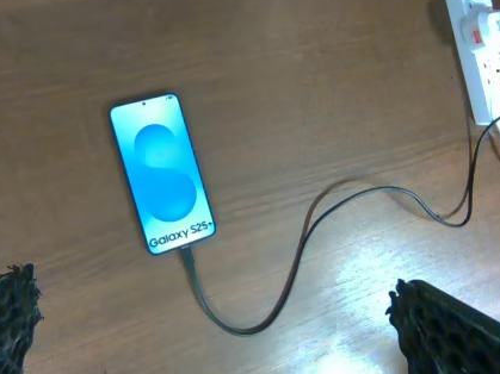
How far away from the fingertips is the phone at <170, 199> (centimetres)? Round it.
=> 31 centimetres
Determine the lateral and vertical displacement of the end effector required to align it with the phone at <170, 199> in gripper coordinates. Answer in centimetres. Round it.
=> left: 5 centimetres, then down: 14 centimetres
